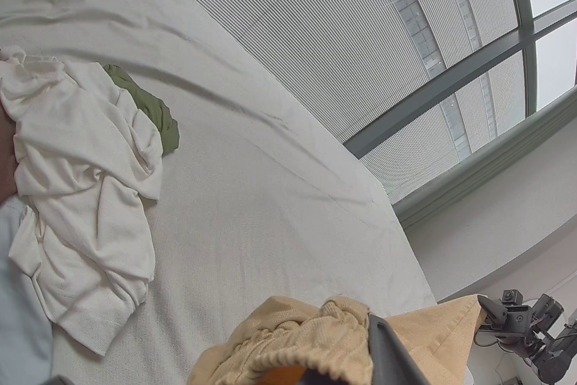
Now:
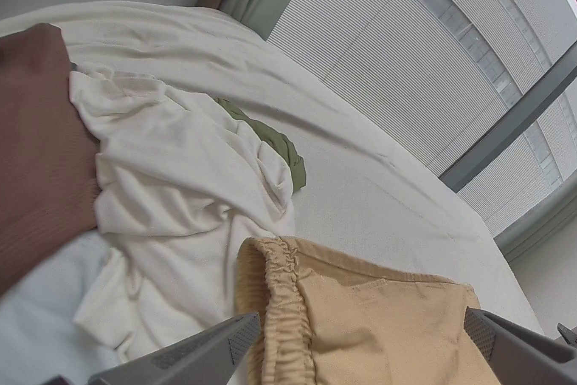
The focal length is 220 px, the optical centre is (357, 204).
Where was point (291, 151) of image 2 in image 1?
[165, 116]
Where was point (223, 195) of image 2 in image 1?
[97, 161]
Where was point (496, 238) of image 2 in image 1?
[397, 202]
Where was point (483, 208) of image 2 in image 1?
[386, 175]
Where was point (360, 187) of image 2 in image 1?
[238, 148]
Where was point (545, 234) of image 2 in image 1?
[443, 204]
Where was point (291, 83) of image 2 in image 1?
[193, 39]
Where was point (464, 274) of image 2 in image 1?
[340, 232]
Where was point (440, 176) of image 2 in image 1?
[346, 141]
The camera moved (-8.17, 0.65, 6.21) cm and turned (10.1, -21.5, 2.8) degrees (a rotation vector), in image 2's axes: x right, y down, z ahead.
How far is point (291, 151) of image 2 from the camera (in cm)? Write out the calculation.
Match in image 1: (165, 116)
Lens distortion: too large to triangulate
Depth by eye ≈ 27.2 cm
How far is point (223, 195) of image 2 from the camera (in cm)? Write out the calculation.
Match in image 1: (97, 161)
Lens distortion: too large to triangulate
Depth by eye ≈ 13.9 cm
